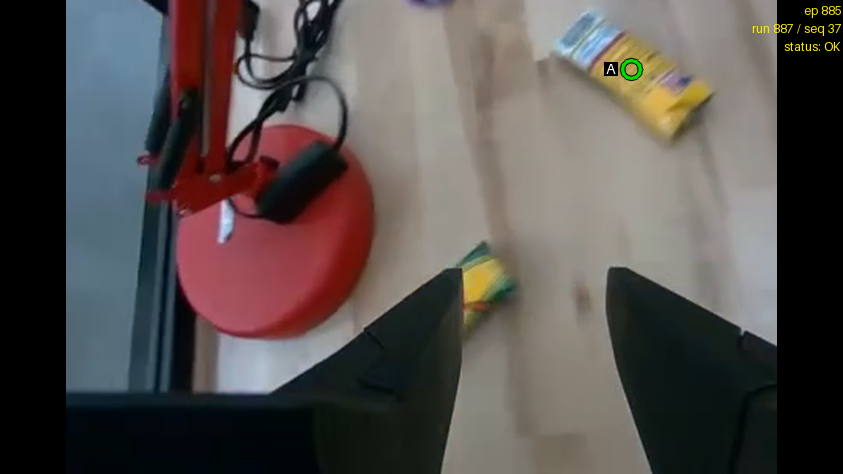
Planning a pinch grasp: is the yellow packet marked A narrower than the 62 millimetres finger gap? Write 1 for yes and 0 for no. 1
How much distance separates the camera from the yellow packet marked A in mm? Around 282 millimetres.
